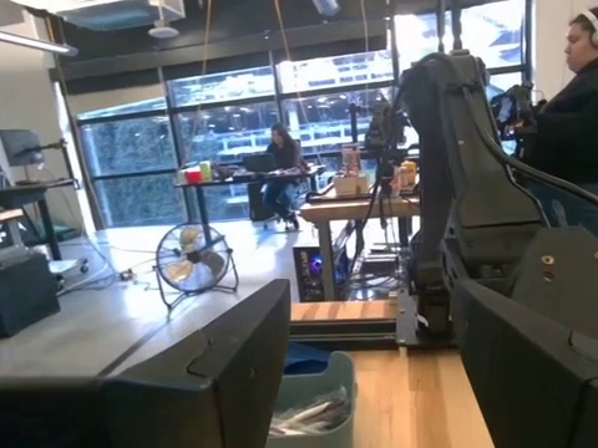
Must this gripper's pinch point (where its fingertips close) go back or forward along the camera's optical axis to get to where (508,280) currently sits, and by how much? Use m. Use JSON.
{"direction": "forward", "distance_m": 0.116}

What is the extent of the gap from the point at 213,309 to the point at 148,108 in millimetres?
2894

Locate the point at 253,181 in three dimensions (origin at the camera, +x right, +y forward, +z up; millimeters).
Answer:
(-452, 4212, 439)

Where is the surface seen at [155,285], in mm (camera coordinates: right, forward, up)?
(-1319, 3882, -572)

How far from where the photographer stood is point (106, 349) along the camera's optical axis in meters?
2.757

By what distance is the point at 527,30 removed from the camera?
12.322 ft

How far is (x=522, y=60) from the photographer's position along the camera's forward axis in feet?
12.620

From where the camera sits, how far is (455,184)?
0.970 feet

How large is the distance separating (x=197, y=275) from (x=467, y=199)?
10.829 feet

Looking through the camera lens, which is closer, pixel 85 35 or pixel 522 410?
pixel 522 410

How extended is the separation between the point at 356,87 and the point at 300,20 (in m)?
0.900

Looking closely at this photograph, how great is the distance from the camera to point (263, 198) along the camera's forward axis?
442.7 centimetres

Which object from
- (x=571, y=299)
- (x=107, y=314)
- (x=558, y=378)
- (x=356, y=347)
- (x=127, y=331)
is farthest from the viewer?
(x=107, y=314)

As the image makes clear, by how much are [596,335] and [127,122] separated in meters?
5.474

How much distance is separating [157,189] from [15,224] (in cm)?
167.5

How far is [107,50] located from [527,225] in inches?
217.53

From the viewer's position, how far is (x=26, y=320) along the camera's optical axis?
3.328m

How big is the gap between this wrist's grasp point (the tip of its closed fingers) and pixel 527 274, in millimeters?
101

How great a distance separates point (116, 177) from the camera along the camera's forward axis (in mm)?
5223

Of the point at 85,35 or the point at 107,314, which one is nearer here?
the point at 107,314

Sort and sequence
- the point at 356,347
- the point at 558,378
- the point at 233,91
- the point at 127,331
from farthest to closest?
the point at 233,91
the point at 127,331
the point at 356,347
the point at 558,378

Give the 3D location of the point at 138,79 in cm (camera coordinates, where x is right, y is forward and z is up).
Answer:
(-183.2, 486.7, 167.6)

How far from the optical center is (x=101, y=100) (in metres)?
5.037

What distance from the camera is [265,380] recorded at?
0.266ft

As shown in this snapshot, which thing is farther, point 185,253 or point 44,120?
point 44,120

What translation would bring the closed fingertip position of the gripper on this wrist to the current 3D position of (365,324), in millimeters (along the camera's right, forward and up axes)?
(93, 574, -152)

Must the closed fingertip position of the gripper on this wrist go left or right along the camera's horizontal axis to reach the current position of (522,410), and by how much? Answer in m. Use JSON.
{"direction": "right", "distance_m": 0.019}
